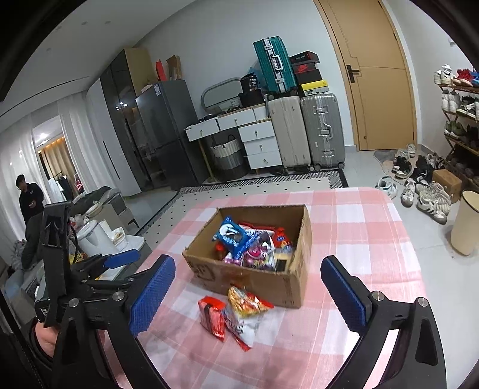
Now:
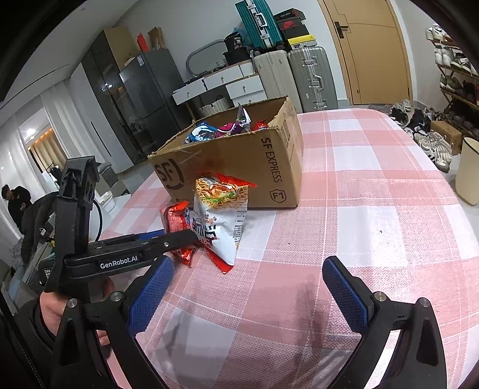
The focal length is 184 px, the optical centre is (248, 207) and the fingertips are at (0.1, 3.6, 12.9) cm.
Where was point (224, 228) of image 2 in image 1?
[249, 326]
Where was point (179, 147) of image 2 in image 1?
[214, 262]
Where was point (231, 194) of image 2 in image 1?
[257, 312]
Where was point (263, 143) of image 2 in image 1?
[283, 279]
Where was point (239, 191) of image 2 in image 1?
[262, 311]
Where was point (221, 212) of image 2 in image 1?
[247, 318]
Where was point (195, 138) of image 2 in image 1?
[222, 238]
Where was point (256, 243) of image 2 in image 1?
[269, 333]
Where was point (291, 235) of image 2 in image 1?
[294, 329]
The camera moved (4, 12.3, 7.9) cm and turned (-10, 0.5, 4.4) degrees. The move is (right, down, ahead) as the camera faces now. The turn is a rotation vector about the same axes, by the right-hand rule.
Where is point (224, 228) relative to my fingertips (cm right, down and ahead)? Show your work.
Same point in image 1: (249, 326)
Lens distortion: too large to triangulate
Estimated depth ~ 20.7 cm
Right of the camera = (x - centre x) * depth / focal length = (224 - 248) * 20.7 / 184 = -2.7 cm
Down from the camera = (y - centre y) * depth / focal length = (228 - 207) * 20.7 / 184 = 2.4 cm
Offset = (right, down, depth) - fingertips = (-2.7, 2.4, 20.7) - (0.1, 3.6, 12.9) = (-2.8, -1.2, 7.8) cm
Between the fingers? no
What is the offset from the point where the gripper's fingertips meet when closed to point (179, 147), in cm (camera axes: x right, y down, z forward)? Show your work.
Same point in image 1: (214, 262)
Lens distortion: too large to triangulate
Estimated depth ~ 22.7 cm
Right of the camera ~ -9.3 cm
Down from the camera ~ -8.0 cm
Offset = (right, down, depth) - fingertips = (-9.3, -8.0, 22.7) - (0.1, 3.6, 12.9) = (-9.4, -11.6, 9.8) cm
Between the fingers? no
